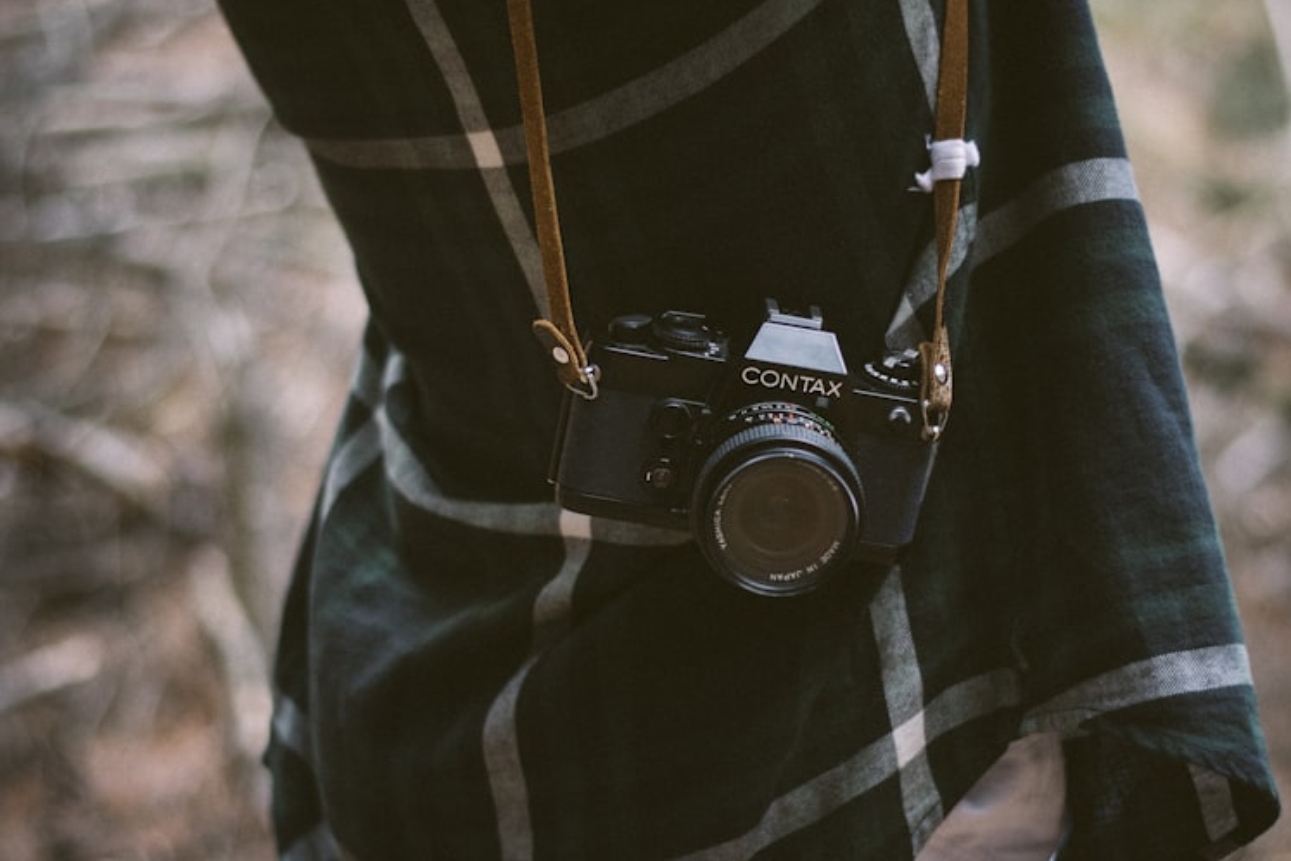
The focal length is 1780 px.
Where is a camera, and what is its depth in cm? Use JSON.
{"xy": [750, 446], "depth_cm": 65.7}
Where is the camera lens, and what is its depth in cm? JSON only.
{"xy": [778, 503], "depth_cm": 64.5}
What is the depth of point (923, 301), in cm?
67.3
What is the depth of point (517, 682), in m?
0.693
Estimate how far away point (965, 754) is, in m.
0.686
